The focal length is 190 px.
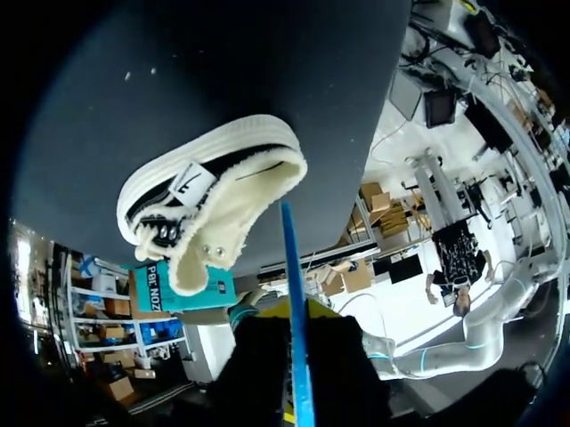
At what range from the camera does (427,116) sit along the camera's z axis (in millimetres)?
635

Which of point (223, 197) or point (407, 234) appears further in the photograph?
point (407, 234)

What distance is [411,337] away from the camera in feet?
8.64

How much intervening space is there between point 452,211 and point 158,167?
1.87 meters

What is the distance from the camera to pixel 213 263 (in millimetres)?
194

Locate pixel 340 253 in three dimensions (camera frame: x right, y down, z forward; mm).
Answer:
(333, 194, 1393)

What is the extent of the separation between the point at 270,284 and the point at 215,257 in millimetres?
1382

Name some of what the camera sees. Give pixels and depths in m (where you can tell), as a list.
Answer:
- shoe (209, 209): 0.131 m
- insole (293, 294)
- shoebox (215, 294): 0.574 m

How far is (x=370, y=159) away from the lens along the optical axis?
4.933 ft

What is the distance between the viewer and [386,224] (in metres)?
2.73

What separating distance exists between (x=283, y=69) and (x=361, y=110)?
95 millimetres

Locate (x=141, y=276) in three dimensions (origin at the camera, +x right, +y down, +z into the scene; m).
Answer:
(-0.497, 0.155, 0.427)

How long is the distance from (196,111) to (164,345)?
3.67 meters

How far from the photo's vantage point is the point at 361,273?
1760 millimetres

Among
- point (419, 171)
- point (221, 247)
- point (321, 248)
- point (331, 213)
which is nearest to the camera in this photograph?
point (221, 247)

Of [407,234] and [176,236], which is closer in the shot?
[176,236]

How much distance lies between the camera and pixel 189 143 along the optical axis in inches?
5.67

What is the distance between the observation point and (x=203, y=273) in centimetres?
17.2
